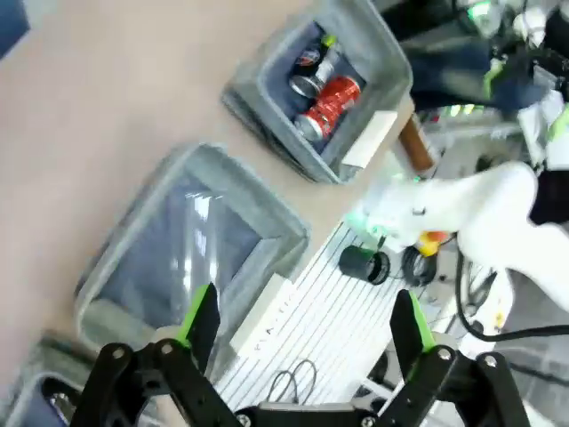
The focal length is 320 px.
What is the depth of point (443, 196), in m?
0.62
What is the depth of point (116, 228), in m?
0.40
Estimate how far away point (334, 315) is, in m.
0.80
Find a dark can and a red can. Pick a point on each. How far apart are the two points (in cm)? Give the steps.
Dark can: at (311, 67), depth ≈ 48.0 cm
Red can: at (331, 98), depth ≈ 50.3 cm
Gap across the image ≈ 5.6 cm
Depth gap = 50.3 − 48.0 = 2.3 cm
Total distance = √(gap across the image² + depth gap²) = √(5.6² + 2.3²) = 6.1 cm
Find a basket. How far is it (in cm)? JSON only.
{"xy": [258, 89], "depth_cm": 37.5}
